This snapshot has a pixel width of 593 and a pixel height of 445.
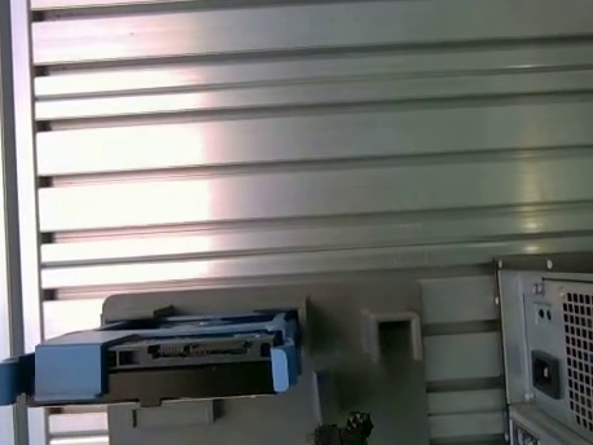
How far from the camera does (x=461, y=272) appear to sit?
1.161 feet

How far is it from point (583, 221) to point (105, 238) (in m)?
0.34

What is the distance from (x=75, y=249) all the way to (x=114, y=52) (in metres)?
0.14

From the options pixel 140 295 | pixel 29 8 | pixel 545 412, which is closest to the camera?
pixel 545 412

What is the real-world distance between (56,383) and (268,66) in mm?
254

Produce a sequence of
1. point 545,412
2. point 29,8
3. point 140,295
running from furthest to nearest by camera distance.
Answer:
point 29,8 > point 140,295 > point 545,412

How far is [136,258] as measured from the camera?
1.183 feet

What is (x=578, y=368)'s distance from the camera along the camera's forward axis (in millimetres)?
270

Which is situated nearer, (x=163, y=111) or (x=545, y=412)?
(x=545, y=412)

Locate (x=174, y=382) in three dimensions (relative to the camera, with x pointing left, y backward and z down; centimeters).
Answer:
(4.8, -20.0, 6.3)

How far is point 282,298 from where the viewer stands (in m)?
0.35

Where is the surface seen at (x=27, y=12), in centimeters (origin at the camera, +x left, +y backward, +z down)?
(19.3, -37.7, -15.1)

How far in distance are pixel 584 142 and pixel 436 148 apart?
106 millimetres

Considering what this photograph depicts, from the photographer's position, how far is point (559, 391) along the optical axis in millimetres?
290

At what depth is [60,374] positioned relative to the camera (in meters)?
0.20

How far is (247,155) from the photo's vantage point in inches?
14.32

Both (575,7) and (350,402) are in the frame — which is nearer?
(350,402)

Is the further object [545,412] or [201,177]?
[201,177]

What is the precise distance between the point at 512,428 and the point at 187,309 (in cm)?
23.2

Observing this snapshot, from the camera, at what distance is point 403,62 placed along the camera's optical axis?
1.200ft

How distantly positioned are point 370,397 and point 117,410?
17.3cm

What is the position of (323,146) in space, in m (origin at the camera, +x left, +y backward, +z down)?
(-0.019, -0.363, -0.053)

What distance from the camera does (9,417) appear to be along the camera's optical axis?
0.35 meters
